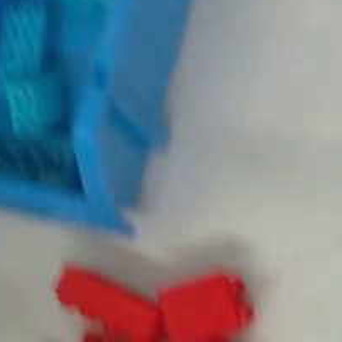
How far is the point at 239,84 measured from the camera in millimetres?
415

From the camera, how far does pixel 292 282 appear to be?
377 millimetres

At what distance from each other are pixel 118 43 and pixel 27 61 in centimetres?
13.5

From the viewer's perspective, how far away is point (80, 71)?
441mm

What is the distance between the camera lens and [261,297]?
37.9 centimetres

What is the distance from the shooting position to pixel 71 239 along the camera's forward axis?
16.47 inches

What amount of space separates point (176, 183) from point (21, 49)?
139 millimetres

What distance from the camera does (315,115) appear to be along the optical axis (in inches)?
15.62

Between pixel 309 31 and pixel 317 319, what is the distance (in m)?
0.170

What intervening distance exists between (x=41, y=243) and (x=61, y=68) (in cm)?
11.8

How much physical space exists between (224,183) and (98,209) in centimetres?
8.8

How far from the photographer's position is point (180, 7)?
41.2 cm

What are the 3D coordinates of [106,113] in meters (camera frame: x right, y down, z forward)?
(-0.031, -0.028, 0.316)

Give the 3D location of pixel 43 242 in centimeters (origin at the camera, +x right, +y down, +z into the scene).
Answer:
(-8.2, 4.5, 42.4)

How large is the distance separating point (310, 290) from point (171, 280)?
7.9cm

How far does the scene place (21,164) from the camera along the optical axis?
1.375 feet

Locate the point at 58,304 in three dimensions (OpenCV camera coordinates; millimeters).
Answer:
(-70, 82, 411)

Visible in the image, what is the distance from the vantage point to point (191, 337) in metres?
0.352
